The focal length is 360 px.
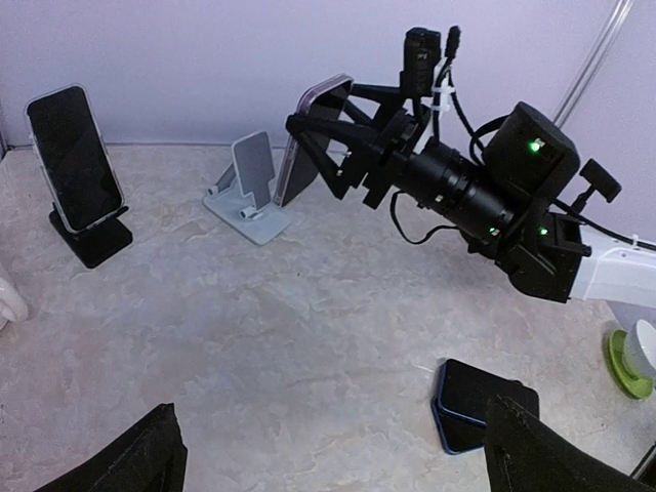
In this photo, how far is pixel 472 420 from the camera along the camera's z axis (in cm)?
34.4

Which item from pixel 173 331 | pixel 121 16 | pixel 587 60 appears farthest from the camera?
pixel 587 60

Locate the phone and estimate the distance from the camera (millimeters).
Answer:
[299,169], 350 millimeters

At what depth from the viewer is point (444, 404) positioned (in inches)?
13.78

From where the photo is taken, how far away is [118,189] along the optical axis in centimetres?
34.7

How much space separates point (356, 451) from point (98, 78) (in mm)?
604

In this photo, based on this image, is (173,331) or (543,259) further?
(173,331)

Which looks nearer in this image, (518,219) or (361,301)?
(518,219)

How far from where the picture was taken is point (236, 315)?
14.68 inches

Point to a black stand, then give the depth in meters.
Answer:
(93, 241), 0.364 meters

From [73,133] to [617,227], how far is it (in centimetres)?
99.1

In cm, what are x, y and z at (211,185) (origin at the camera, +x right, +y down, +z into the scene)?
(-16.9, -8.8, 49.7)

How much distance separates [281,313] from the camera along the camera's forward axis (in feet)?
1.284

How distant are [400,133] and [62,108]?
0.331 meters

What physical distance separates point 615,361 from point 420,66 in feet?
1.947

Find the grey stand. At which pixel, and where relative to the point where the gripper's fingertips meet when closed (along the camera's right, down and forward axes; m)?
(251, 189), offset (-0.094, -0.119, 0.327)

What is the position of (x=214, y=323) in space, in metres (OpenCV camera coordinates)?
(-0.119, 0.079, 0.357)

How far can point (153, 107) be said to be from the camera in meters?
0.507

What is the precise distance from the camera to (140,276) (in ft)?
1.198

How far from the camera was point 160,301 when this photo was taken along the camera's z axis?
35.4 cm
